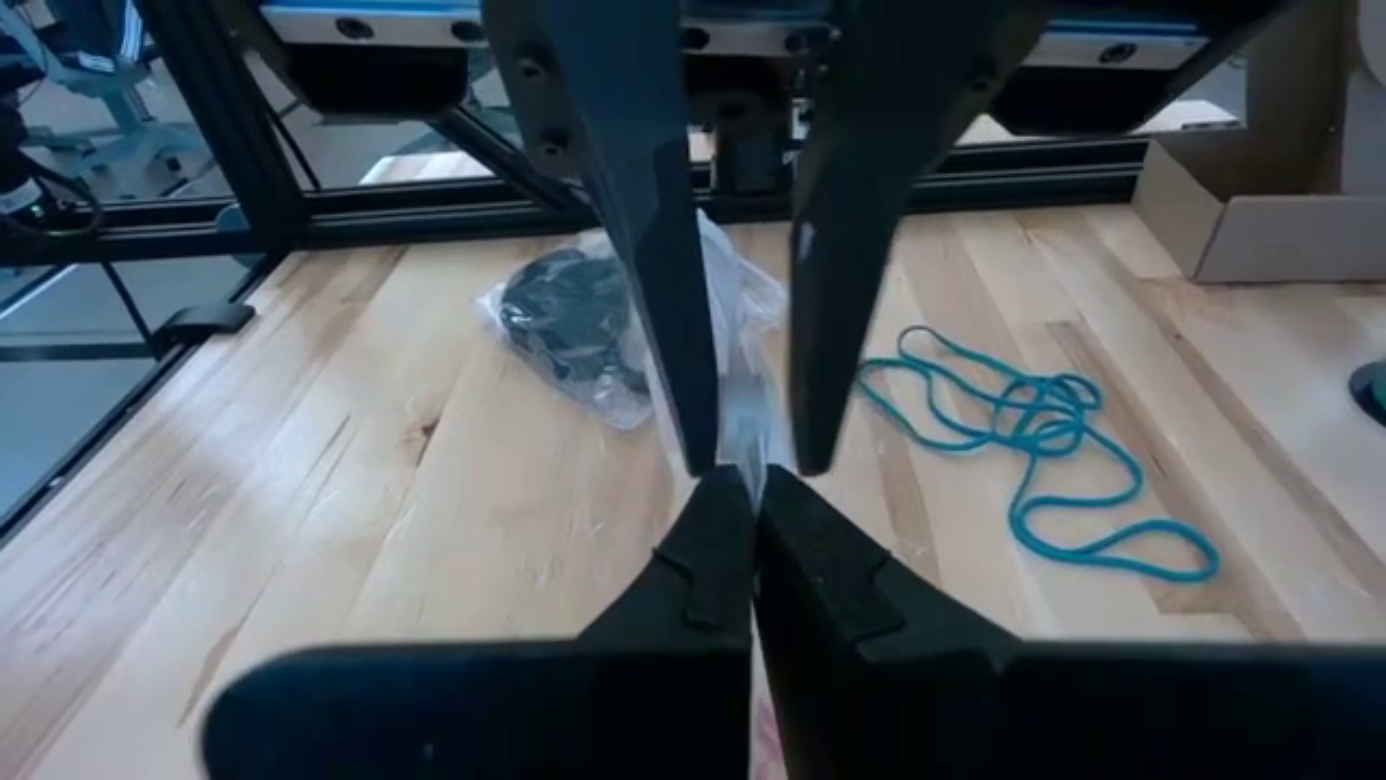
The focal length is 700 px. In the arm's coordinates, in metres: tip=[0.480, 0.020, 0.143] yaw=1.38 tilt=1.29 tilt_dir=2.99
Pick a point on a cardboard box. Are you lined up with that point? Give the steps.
Cardboard box: pixel (1272, 235)
Where the gripper would land, going straight down: below the picture
Gap right in the picture ≈ 0.295 m
Gap up in the picture ≈ 0.280 m
Picture right, in the arm's axes = (cos(yaw), sin(yaw)) = (cos(1.38), sin(1.38)) = (0.190, 0.982)
Picture up, in the arm's axes = (-sin(yaw), cos(yaw)) = (-0.982, 0.190)
Move = gap right × picture right + gap up × picture up = 0.295 × (0.190, 0.982) + 0.280 × (-0.982, 0.190) = (-0.219, 0.343) m
Goal = tip + move = (0.480, 0.020) + (-0.219, 0.343) = (0.261, 0.363) m
Distance to move = √((-0.219)² + 0.343²) = 0.407 m
Lined up (within 0.02 m)? 0.407 ≥ 0.02, so no
